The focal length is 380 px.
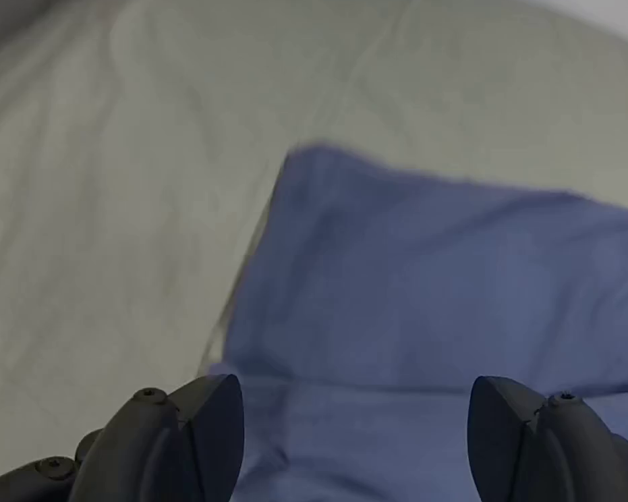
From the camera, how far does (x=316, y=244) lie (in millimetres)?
253

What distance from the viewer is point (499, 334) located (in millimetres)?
224

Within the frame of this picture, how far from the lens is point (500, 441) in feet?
0.288

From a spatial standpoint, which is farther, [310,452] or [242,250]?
[242,250]

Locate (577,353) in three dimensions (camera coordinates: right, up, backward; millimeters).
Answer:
(177, -75, -215)

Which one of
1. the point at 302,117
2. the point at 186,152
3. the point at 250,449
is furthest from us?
the point at 302,117

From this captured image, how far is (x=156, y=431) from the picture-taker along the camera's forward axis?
0.075 m

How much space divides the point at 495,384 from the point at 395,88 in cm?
33.6

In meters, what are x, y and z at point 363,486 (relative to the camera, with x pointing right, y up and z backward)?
(0.022, -0.122, -0.175)

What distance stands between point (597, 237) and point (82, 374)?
1.305ft

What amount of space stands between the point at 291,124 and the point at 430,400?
242 millimetres

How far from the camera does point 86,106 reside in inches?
12.64

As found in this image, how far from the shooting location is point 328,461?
182 millimetres

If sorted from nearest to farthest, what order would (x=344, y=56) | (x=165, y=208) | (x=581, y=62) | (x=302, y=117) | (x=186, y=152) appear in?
(x=165, y=208) < (x=186, y=152) < (x=302, y=117) < (x=344, y=56) < (x=581, y=62)

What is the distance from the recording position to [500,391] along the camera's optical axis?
0.095m

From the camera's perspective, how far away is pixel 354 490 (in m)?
0.174

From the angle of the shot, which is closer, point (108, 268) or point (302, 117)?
point (108, 268)

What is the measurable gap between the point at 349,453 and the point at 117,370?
136mm

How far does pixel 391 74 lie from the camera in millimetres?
378

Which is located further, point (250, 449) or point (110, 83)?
point (110, 83)

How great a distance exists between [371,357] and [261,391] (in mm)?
65

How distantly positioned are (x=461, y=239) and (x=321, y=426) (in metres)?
0.161

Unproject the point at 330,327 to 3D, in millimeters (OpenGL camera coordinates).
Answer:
(9, -45, -223)
